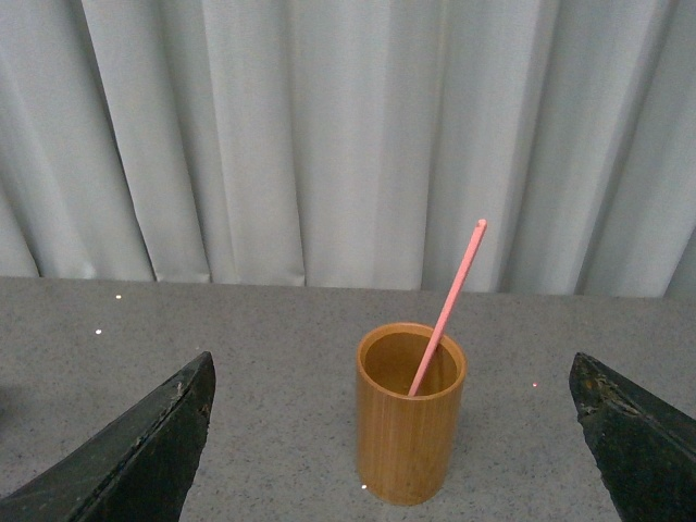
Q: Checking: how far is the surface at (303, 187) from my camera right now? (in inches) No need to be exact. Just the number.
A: 23
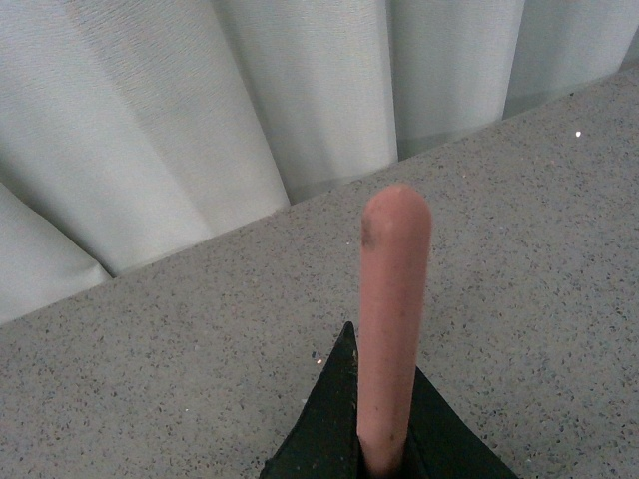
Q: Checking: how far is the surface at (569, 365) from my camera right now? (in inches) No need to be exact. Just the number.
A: 9
